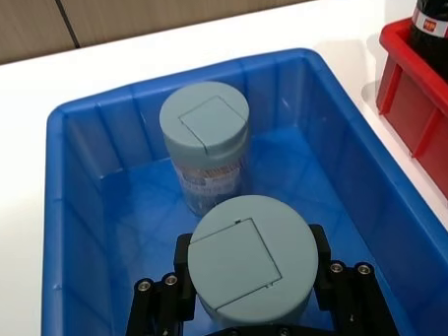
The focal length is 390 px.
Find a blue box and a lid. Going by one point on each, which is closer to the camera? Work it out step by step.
Blue box: at (118, 214), depth ~ 25.1 cm
Lid: at (251, 255), depth ~ 15.3 cm
Comparison: 15.3 < 25.1
Closer to the camera: lid
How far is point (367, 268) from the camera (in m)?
0.153
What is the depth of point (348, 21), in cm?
40.5
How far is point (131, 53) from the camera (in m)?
0.379
